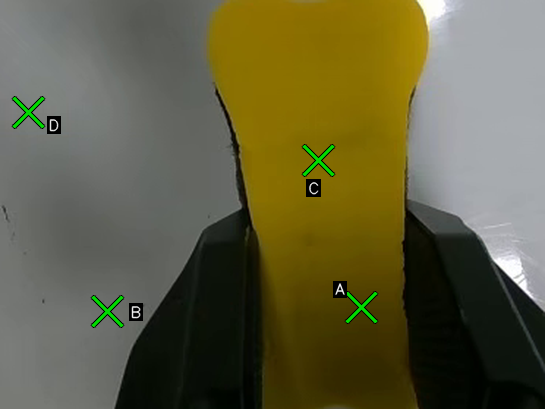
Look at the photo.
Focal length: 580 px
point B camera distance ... 11 cm
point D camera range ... 11 cm
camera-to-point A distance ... 8 cm
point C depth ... 8 cm
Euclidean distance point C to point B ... 6 cm
